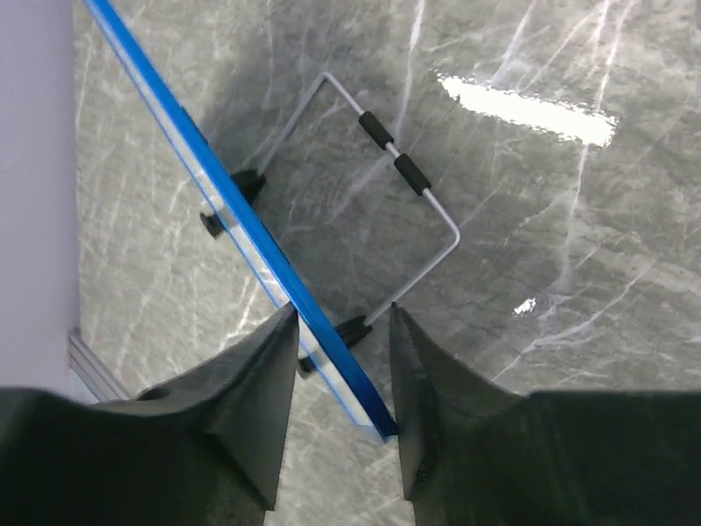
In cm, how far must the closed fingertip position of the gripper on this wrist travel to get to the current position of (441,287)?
13.9

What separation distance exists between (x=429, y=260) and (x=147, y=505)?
0.781 ft

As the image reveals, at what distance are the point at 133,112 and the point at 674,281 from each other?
49.8cm

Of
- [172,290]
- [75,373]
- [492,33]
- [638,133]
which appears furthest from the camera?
[75,373]

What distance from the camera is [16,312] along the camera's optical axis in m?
0.623

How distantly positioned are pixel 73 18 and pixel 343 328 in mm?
500

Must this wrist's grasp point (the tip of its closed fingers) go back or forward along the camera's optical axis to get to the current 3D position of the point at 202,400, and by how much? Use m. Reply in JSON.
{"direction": "back", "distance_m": 0.081}

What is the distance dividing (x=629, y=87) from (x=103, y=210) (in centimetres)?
57.1

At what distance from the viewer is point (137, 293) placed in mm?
531

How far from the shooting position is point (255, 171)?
35.9cm

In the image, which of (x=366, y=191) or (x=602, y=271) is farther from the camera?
(x=366, y=191)

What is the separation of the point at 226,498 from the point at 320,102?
27.9 cm

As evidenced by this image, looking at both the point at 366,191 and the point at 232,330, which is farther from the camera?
the point at 232,330

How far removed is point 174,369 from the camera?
512 millimetres

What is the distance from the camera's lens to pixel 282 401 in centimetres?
11.9

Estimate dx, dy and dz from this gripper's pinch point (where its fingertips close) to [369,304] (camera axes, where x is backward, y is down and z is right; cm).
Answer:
(-16.5, 1.3, 1.3)

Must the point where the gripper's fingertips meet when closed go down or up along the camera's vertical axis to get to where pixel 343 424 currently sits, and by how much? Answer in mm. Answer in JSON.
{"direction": "down", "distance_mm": 116}

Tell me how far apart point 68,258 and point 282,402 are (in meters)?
0.667

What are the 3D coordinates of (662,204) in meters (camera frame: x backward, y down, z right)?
(-0.198, -0.026, 0.141)

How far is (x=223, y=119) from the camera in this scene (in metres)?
0.371

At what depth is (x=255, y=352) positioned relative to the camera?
0.099 meters

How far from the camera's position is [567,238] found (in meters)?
0.226

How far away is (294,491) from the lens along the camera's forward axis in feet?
1.355

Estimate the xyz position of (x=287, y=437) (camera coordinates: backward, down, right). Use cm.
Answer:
(-40.3, 16.6, -6.8)

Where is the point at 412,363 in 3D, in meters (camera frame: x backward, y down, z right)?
(-0.094, 0.022, 0.012)

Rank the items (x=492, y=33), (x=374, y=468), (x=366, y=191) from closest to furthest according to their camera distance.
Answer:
(x=492, y=33) < (x=366, y=191) < (x=374, y=468)

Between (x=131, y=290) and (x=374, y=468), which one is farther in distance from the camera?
(x=131, y=290)
